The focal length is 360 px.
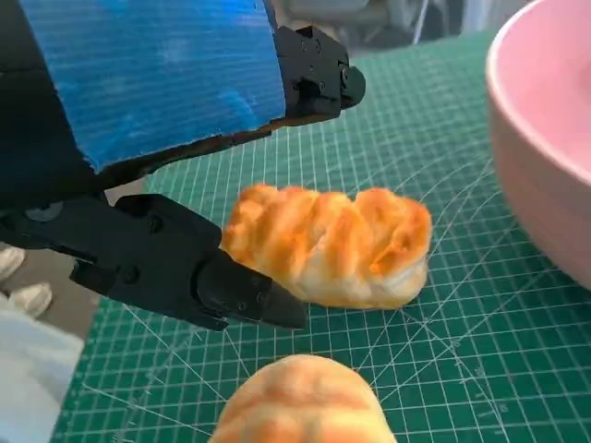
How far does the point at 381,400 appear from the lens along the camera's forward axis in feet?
0.537

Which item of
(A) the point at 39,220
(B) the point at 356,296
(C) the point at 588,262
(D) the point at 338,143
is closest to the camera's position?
(A) the point at 39,220

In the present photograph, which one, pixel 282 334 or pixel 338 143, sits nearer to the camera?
pixel 282 334

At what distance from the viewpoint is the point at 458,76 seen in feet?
1.036

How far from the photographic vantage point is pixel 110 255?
78 millimetres

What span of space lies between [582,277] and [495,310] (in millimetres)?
54

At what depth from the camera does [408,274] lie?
169 mm

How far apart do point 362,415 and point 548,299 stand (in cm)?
11.9

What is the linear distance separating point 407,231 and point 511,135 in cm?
6.2

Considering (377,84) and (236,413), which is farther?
(377,84)

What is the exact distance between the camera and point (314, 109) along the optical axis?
111 mm

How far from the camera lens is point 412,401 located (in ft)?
0.528

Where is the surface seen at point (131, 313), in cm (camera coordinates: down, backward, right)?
(5.5, -22.1, -10.0)

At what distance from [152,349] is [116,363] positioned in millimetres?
21

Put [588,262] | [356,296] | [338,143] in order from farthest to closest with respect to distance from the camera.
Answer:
1. [338,143]
2. [356,296]
3. [588,262]

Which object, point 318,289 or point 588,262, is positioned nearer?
point 588,262

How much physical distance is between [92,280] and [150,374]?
137mm

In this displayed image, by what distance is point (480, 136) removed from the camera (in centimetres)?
26.1

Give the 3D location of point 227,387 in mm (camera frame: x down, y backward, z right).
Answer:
(82, -181, -33)

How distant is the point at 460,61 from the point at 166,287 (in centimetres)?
34.6

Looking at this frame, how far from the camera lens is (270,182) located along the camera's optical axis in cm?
27.4

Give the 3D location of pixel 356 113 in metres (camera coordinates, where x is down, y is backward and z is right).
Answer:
(-0.094, -0.308, 0.053)

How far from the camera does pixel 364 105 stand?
0.314 m
